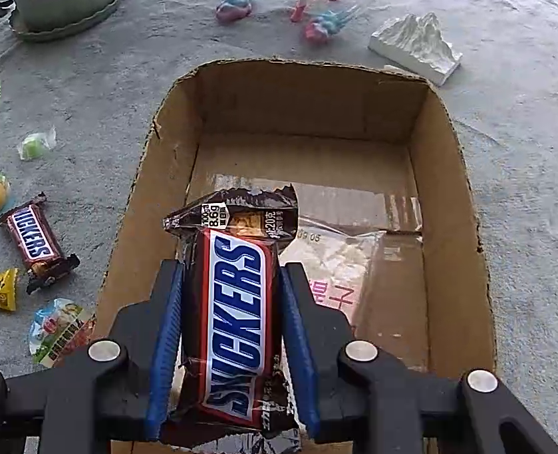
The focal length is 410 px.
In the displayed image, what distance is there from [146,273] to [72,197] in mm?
109

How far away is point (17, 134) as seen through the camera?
29.5 centimetres

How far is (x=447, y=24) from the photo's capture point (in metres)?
0.40

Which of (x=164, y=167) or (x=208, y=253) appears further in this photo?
(x=164, y=167)

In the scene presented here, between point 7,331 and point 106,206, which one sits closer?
point 7,331

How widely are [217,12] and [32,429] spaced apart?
403 mm

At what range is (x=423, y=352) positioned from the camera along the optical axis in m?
0.22

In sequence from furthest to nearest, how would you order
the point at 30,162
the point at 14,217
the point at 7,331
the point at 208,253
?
the point at 30,162 > the point at 14,217 > the point at 7,331 > the point at 208,253

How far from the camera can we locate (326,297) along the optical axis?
187 mm

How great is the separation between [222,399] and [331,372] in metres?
0.03

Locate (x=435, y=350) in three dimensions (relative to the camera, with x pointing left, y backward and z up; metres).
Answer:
(-0.088, -0.212, -0.071)

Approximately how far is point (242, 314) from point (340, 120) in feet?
0.68

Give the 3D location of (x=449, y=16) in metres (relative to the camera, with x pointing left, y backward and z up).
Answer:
(-0.211, -0.409, 0.237)

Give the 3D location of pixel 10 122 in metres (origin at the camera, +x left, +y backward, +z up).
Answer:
(0.239, -0.302, 0.088)

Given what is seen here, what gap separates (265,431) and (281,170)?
0.671 feet

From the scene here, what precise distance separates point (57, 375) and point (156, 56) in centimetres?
34.6

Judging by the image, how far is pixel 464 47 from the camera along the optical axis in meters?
0.38

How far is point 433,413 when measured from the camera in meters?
0.07

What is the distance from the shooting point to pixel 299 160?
0.929 ft

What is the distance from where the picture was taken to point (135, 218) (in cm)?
19.6

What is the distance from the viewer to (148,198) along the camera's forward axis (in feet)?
0.69

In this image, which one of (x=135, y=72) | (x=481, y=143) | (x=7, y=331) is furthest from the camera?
(x=135, y=72)

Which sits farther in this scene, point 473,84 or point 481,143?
point 473,84
